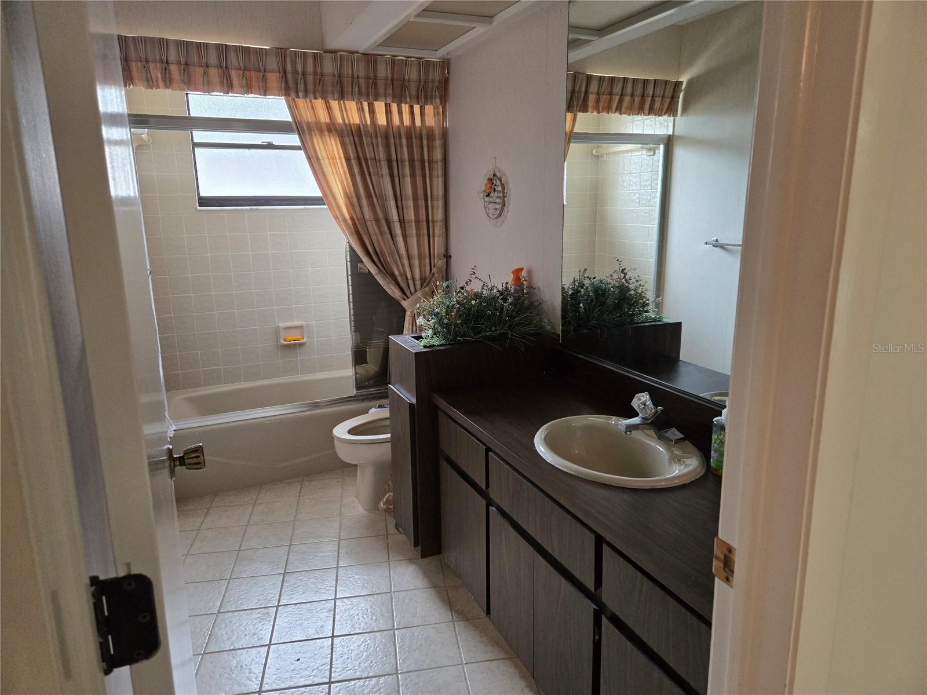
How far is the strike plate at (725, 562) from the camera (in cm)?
80.2
